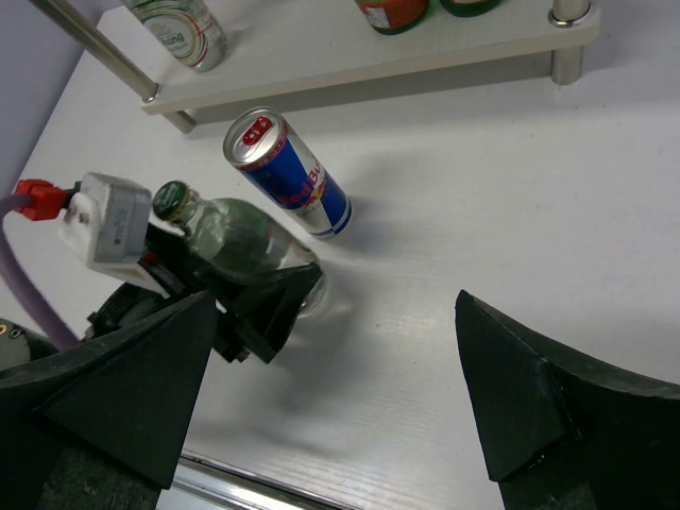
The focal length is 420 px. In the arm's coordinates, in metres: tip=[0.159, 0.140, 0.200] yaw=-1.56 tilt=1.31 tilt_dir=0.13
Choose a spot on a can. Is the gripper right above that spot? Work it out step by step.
Can: pixel (262, 148)
Spot straight below the gripper: (449, 372)
Gap right in the picture ≈ -0.092 m
Gap up in the picture ≈ 0.143 m
Picture right, in the arm's axes = (cos(yaw), sin(yaw)) = (cos(-1.56), sin(-1.56)) = (0.011, -1.000)
Picture up, in the arm's axes = (-sin(yaw), cos(yaw)) = (1.000, 0.011)
Move = gap right × picture right + gap up × picture up = -0.092 × (0.011, -1.000) + 0.143 × (1.000, 0.011) = (0.142, 0.094) m
New position = tip + move = (0.159, 0.140) + (0.142, 0.094) = (0.301, 0.234) m
Distance to move = √(0.142² + 0.094²) = 0.170 m
Lined up (within 0.02 m)? 0.170 ≥ 0.02, so no
